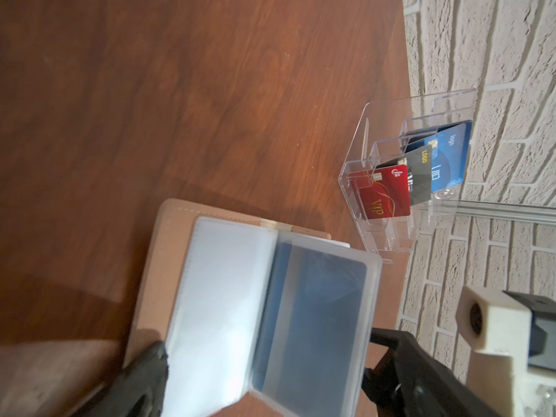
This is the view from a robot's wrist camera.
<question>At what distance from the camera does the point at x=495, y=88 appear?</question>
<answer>about 425 mm</answer>
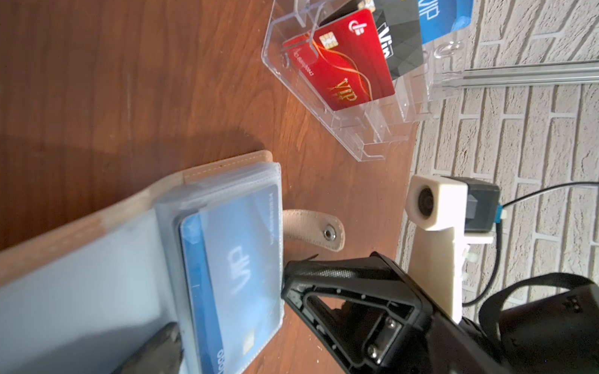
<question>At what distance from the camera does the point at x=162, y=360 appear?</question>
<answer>about 82 mm</answer>
